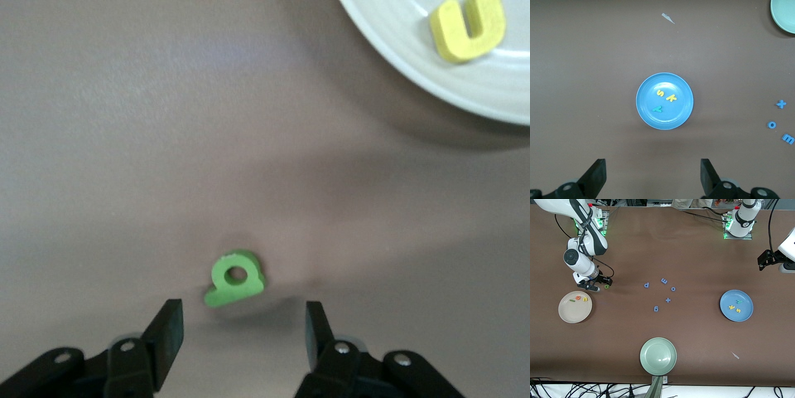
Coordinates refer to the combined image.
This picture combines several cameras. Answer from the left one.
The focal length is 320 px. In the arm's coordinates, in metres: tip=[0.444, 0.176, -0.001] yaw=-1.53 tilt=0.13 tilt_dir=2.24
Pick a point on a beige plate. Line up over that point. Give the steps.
Beige plate: pixel (415, 70)
Where the gripper would land: (247, 310)
Error right in the picture ≈ 0.068 m
Error up in the picture ≈ 0.112 m
Picture right, in the arm's axes = (cos(yaw), sin(yaw)) = (cos(-1.53), sin(-1.53)) = (0.041, -0.999)
Picture up, in the arm's axes = (-sin(yaw), cos(yaw)) = (0.999, 0.041)
Move = error right * picture right + error up * picture up = 0.068 * (0.041, -0.999) + 0.112 * (0.999, 0.041) = (0.115, -0.063) m
Target = tip + move = (0.444, 0.176) + (0.115, -0.063) = (0.559, 0.113) m
Length of the move = sqrt(0.115^2 + (-0.063)^2) = 0.131 m
Already lined up (within 0.02 m)? 0.131 >= 0.02, so no
